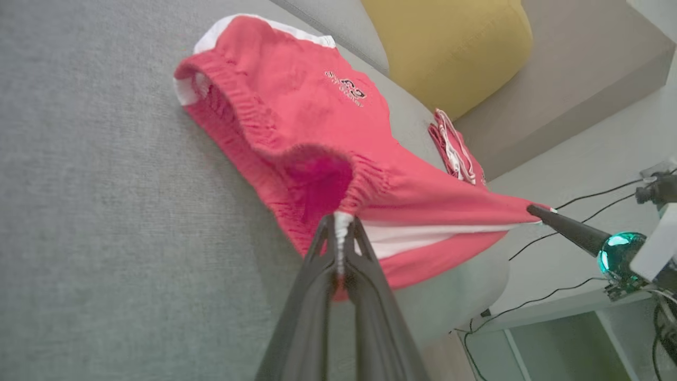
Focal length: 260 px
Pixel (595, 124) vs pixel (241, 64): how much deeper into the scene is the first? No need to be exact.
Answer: 73 cm
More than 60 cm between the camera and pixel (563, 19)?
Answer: Yes
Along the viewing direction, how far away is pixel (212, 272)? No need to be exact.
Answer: 15 cm
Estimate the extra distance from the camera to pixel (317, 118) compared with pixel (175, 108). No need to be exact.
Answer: 5 cm
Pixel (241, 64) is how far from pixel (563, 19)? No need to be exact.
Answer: 108 cm
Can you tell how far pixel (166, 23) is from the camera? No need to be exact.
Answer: 20 cm
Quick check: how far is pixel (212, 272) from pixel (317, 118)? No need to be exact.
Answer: 14 cm
